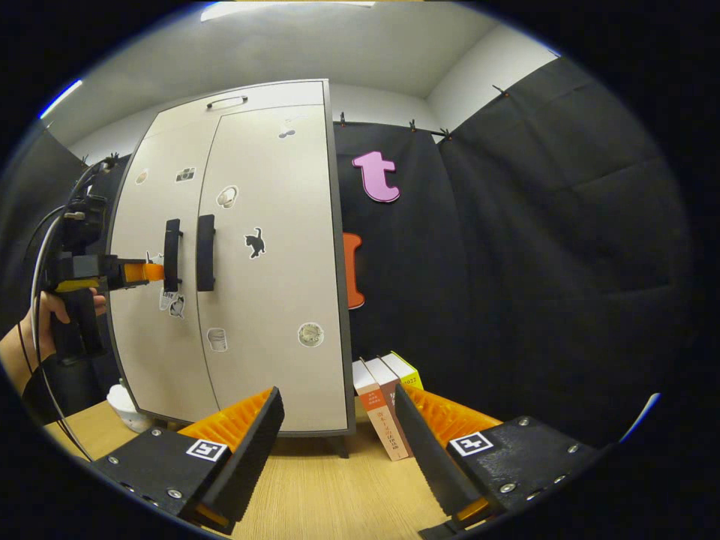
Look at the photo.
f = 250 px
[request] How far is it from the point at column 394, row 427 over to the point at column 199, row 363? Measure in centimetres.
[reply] Around 41.4 centimetres.
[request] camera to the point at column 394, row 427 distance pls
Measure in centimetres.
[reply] Around 38.5 centimetres.
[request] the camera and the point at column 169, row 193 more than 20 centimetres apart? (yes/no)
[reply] Yes.
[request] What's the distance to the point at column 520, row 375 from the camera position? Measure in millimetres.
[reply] Around 603 millimetres.
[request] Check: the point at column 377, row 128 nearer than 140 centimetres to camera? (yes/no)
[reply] Yes.
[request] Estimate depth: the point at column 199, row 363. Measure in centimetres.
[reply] Around 34.7 centimetres.
